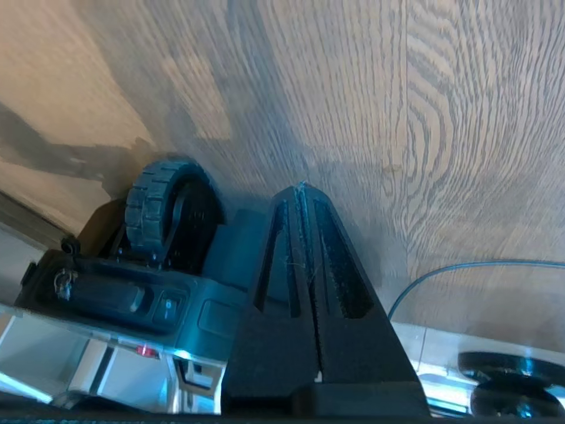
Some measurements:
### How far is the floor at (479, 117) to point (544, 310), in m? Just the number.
0.483

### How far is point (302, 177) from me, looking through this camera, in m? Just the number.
0.487

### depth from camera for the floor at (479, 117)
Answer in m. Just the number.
0.331

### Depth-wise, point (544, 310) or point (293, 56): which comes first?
point (293, 56)

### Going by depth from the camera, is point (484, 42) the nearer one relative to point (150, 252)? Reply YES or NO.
YES

